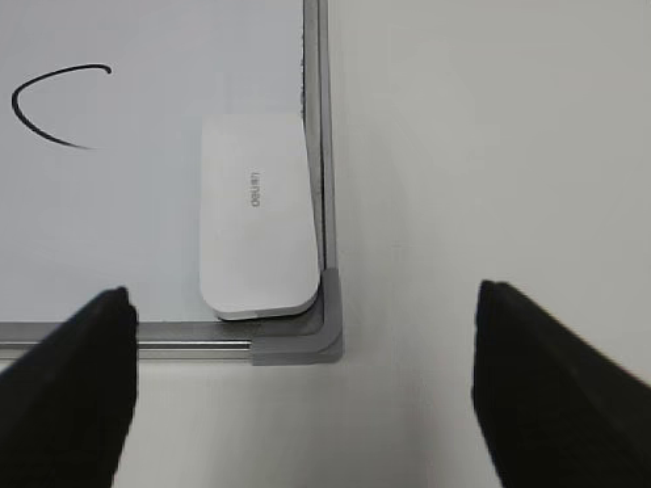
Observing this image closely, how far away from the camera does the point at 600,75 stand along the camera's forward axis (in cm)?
45.8

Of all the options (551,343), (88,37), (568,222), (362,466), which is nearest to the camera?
(551,343)

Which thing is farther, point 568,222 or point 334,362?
point 568,222

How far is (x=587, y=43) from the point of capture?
18.69 inches

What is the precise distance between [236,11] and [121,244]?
21.4cm

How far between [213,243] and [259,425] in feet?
0.323

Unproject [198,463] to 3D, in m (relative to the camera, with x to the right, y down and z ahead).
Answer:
(-0.060, 0.103, 0.313)

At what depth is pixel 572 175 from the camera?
0.410 metres

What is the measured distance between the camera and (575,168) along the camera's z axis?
0.413 metres

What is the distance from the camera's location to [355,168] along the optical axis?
15.99 inches

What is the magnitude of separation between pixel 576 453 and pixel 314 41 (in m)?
0.419

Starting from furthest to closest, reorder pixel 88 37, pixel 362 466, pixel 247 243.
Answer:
1. pixel 88 37
2. pixel 247 243
3. pixel 362 466

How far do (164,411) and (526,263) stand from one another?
0.702 ft

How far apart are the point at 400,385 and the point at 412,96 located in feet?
0.670

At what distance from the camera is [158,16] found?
46.7cm

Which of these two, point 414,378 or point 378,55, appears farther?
point 378,55

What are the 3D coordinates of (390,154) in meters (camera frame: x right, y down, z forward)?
(0.042, -0.058, 0.414)

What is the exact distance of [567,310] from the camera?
0.361 meters

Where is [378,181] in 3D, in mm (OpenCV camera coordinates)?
(33, -39, 402)

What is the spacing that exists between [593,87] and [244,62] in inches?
9.66

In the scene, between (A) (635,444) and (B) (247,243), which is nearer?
(A) (635,444)

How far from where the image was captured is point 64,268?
354 mm

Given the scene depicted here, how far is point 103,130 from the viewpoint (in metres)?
0.406
